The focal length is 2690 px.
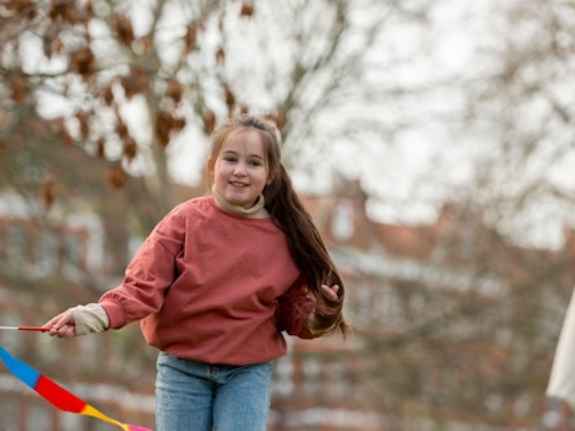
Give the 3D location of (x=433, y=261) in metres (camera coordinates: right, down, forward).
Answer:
(2.32, 0.73, 42.82)

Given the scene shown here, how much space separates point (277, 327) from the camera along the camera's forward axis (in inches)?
370

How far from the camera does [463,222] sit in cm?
4141

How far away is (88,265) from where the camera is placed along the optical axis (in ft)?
150

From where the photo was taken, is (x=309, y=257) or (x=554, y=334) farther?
(x=554, y=334)

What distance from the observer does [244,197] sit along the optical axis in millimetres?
9086

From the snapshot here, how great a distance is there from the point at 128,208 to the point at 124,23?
23.4 m

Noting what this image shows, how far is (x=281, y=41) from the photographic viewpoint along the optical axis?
37.4 metres

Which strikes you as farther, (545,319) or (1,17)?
(545,319)

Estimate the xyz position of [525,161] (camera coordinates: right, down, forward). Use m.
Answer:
(3.62, -0.82, 40.97)

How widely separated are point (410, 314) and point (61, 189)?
612 cm

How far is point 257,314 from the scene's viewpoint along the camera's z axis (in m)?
9.06

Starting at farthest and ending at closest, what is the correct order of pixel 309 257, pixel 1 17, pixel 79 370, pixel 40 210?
1. pixel 79 370
2. pixel 40 210
3. pixel 1 17
4. pixel 309 257

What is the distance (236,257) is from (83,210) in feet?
104

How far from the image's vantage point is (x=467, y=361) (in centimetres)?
4206

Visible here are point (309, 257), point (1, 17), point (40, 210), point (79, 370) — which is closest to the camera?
point (309, 257)

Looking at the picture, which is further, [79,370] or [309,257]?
[79,370]

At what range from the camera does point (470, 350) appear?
41674mm

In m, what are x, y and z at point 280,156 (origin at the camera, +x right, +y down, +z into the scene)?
(-0.03, -0.20, 9.29)

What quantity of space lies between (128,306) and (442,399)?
3534cm

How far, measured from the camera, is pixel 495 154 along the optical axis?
4094 cm

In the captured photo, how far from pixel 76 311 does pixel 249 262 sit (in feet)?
3.06

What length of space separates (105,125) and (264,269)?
1892cm
